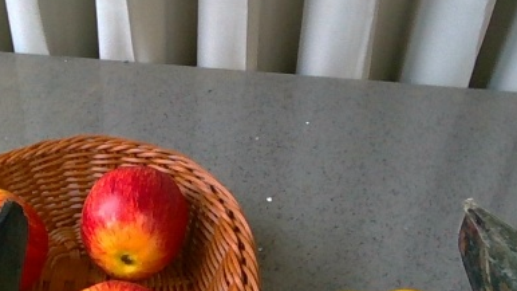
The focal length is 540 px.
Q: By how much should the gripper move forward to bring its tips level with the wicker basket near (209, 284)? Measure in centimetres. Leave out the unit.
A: 16.2
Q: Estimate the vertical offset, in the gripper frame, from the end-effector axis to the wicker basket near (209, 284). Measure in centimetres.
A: down 20.0
